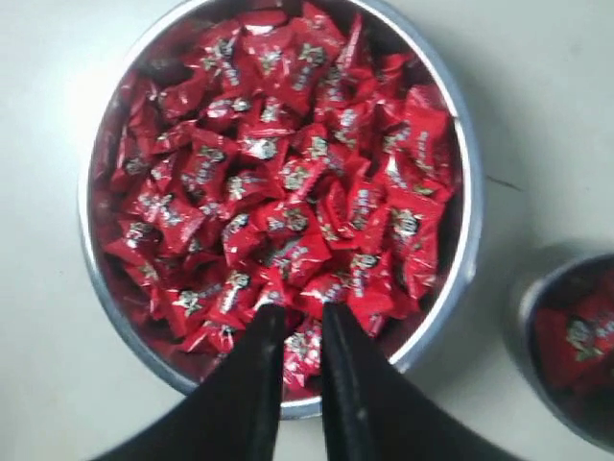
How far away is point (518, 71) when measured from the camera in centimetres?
24.1

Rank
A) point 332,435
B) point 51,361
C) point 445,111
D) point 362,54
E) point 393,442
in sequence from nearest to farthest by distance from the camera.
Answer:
point 393,442 < point 332,435 < point 445,111 < point 362,54 < point 51,361

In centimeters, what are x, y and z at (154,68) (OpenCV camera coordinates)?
(-9.1, -8.6, 28.9)

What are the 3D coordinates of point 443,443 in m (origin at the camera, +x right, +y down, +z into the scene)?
(0.018, 0.030, 0.062)

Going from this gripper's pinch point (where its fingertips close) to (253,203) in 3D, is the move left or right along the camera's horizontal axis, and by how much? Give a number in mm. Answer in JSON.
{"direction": "left", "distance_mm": 29}

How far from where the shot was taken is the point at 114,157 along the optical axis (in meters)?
0.297

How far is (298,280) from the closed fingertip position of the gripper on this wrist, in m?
0.136

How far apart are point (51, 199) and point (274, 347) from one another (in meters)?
0.307

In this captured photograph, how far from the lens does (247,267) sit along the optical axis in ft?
0.905

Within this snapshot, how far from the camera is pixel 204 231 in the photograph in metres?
0.274

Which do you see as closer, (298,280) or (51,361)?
(298,280)

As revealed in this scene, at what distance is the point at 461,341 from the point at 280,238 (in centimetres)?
11.2

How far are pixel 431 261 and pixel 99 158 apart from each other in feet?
0.674

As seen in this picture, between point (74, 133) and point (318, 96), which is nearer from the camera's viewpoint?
point (318, 96)

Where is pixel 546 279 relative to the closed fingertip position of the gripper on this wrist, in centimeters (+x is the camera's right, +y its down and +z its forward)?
(8.3, -0.8, 4.3)

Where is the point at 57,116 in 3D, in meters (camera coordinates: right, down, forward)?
(-0.180, -0.067, 0.345)

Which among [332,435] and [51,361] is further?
[51,361]

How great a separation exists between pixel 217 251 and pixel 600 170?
8.11 inches

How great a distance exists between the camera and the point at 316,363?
23.9 centimetres

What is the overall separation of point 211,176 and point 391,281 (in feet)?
0.376

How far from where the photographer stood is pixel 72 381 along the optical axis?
1.067 ft

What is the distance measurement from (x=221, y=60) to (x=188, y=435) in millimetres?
239

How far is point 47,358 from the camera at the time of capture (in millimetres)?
334

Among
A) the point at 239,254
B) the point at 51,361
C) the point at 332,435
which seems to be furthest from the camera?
the point at 51,361

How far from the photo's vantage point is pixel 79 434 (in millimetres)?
320

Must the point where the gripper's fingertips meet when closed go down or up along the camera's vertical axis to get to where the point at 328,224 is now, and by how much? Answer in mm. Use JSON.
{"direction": "up", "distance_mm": 24}

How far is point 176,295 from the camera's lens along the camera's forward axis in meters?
0.280
